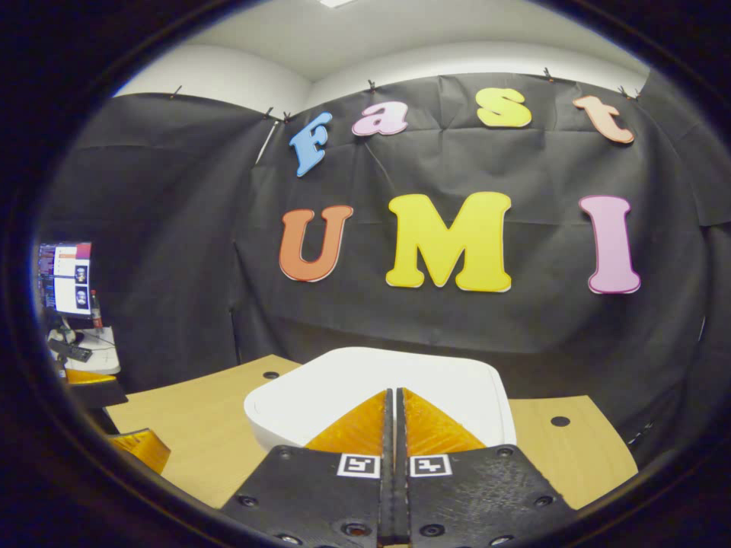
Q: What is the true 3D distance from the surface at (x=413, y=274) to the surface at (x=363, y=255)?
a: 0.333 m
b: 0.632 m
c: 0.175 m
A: c: 0.175 m
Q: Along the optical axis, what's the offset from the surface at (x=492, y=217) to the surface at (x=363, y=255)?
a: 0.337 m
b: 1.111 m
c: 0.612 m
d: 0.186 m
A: d: 0.186 m
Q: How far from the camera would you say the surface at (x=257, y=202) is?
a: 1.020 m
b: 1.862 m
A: a: 1.020 m
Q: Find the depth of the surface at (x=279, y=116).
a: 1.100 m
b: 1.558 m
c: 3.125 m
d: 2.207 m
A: a: 1.100 m
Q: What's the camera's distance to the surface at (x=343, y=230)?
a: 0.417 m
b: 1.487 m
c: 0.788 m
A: c: 0.788 m
